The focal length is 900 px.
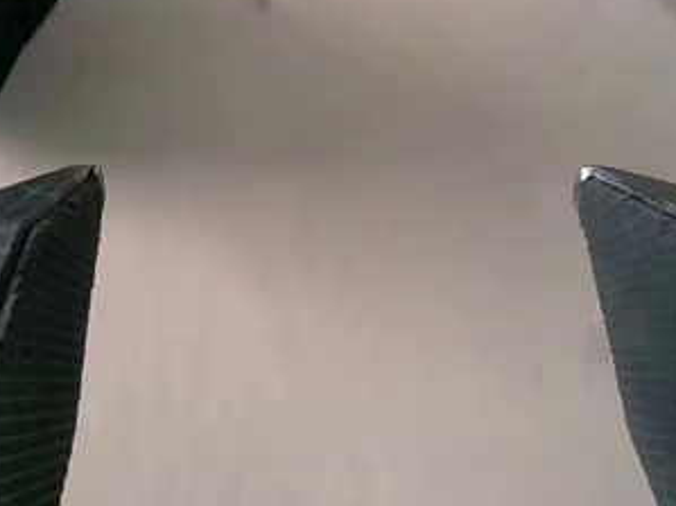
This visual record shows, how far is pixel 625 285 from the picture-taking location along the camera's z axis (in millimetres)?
99

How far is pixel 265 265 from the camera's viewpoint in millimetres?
181

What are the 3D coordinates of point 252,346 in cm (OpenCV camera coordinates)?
(-1.6, 1.7, 17.1)

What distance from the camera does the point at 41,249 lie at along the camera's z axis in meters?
0.075

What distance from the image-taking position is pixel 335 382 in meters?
0.175

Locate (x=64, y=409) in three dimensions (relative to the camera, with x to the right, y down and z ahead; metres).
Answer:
(-0.026, 0.015, 0.085)

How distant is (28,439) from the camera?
0.073 meters

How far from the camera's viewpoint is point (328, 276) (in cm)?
18.7

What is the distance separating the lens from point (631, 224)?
95 mm

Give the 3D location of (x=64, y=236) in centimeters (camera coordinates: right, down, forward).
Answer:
(-2.6, -0.2, 8.3)

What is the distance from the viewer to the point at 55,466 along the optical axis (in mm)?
84

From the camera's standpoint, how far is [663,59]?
1.055 ft
